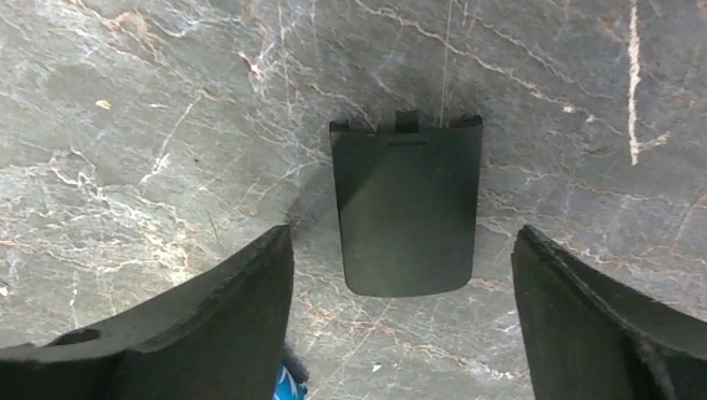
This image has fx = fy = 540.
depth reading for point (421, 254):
155 mm
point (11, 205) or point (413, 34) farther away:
point (11, 205)
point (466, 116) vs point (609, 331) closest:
point (609, 331)
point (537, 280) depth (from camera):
118 mm
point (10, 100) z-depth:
134 mm
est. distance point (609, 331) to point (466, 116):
71 mm
